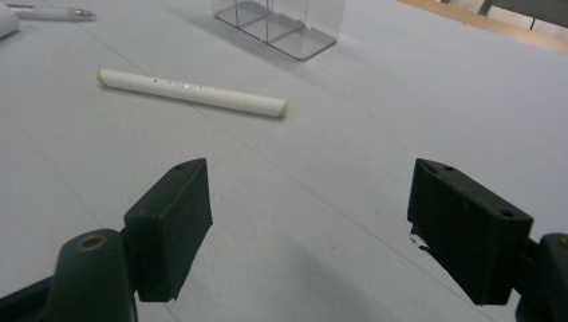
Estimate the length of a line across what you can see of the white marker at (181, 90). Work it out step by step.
Actual size ≈ 14.6 cm
Edge pixels: (96, 76), (286, 109)
Size in pixels = √((286 - 96)² + (109 - 76)²) = 193 px
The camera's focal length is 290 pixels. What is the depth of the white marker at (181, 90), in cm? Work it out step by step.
Depth = focal length × actual size / size in pixels = 290 × 14.6 / 193 = 21.9 cm
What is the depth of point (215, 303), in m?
0.130
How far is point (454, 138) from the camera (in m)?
0.207
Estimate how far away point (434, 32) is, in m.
0.309
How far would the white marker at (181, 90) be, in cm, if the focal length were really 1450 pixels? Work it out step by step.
Depth = focal length × actual size / size in pixels = 1450 × 14.6 / 193 = 109.7 cm
